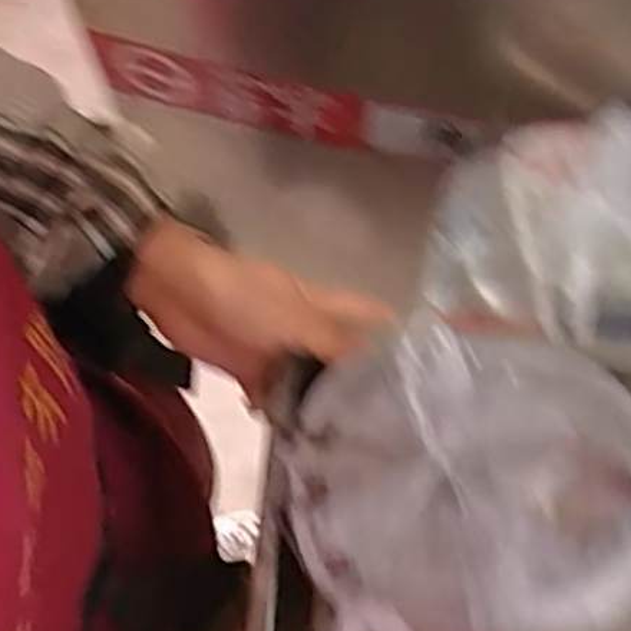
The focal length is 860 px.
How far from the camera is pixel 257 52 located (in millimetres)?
639

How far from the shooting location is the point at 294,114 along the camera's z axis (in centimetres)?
68.5

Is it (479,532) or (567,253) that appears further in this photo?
(567,253)

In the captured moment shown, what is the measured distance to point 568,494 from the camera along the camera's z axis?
1.291ft

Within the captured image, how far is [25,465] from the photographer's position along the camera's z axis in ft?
1.044

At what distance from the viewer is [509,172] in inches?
21.95

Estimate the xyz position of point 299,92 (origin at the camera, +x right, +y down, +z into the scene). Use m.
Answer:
(-0.012, -0.172, 0.662)

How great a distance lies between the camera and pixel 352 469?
413 mm

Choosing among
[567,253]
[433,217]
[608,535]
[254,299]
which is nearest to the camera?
[608,535]

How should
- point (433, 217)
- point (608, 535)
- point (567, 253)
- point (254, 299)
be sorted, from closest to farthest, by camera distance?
point (608, 535), point (254, 299), point (567, 253), point (433, 217)

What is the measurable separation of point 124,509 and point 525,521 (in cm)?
21.1

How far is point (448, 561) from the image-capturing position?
1.285ft

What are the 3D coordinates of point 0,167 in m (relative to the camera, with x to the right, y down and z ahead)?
(-0.147, -0.070, 0.410)

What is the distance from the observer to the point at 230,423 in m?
1.157

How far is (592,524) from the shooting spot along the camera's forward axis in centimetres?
38.9

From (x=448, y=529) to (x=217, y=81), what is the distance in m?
0.427

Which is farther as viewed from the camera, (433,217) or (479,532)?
(433,217)

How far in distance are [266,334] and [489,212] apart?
20.7 cm

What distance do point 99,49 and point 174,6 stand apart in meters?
0.109

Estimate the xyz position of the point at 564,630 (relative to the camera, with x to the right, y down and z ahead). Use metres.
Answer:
(0.110, 0.139, 0.379)

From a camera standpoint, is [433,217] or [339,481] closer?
[339,481]

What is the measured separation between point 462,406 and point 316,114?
0.342 metres

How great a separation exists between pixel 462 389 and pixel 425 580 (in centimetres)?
8.9
